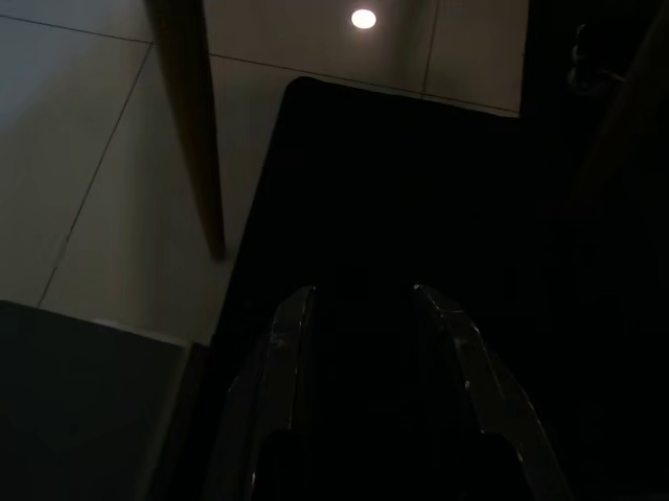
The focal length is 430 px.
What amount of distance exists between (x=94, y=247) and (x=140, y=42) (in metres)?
0.51

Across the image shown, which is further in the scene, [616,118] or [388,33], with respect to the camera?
[388,33]

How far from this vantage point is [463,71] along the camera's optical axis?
2.872 ft

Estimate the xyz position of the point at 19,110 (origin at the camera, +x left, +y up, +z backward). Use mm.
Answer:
(681, 299, -910)

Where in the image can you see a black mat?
(419, 187)

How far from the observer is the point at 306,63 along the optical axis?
2.870ft

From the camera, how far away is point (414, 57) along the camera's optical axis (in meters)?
0.88

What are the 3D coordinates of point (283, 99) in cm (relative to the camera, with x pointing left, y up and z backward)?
(10.8, 30.0, -85.4)

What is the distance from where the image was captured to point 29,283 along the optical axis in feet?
2.51

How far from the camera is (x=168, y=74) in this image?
1.418 ft

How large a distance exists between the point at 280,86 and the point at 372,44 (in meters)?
0.22

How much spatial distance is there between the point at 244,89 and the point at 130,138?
0.27m

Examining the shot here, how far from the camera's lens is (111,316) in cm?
74.2

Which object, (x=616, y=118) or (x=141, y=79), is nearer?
(x=616, y=118)

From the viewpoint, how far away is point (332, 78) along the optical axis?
0.87m

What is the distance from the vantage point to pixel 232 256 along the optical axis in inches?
30.92

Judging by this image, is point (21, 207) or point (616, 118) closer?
point (616, 118)

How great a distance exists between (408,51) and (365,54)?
0.294 feet
